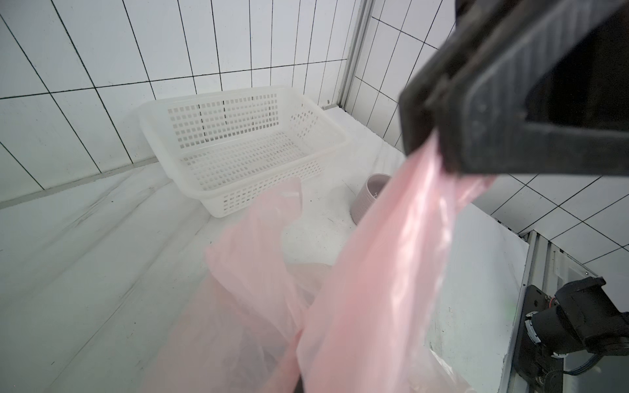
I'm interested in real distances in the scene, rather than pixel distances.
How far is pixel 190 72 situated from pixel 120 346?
0.45 meters

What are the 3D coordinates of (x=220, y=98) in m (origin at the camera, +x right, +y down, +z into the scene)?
(-0.232, -0.205, 0.488)

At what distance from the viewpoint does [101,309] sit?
0.29m

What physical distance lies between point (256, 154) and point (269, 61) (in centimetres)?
22.7

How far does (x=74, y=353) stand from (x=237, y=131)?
44.6cm

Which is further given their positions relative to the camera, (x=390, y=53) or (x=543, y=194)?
(x=390, y=53)

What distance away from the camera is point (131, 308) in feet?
0.97

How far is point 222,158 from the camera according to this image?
50.5cm

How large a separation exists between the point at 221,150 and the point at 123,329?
0.35 metres

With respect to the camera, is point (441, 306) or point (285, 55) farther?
point (285, 55)

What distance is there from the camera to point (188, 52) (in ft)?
1.41

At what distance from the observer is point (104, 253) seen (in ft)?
1.08

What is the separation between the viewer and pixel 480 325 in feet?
1.31

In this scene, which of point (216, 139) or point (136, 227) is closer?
point (136, 227)

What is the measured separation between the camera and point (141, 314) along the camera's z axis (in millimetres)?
294

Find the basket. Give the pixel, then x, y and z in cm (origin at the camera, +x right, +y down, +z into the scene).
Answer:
[221,120], at (-24.1, -16.9, 51.3)

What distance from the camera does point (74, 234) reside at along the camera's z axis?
1.105ft

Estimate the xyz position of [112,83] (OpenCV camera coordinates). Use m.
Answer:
(-0.365, -0.183, 0.378)
